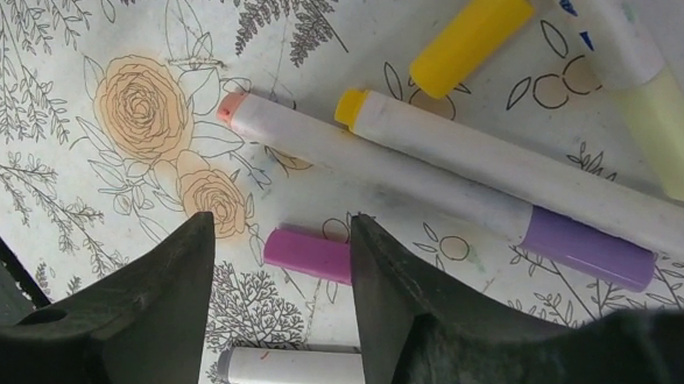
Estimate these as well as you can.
Would a line sliding down from the top of the photo reach the yellow cap at <496, 13> before the purple cap at <562, 240>?
Answer: yes
Which is horizontally closer to the image's left edge, the yellow cap at <496, 13> or the pale yellow-green cap at <658, 114>?
Answer: the yellow cap
If the pale yellow-green cap at <658, 114> is going to bump into the yellow cap at <496, 13> by moving sideways, it has to move which way in the picture, left or right?
Answer: left
Is the gripper's right side, from the camera's view, the side facing the purple cap at <562, 240>?
Answer: yes
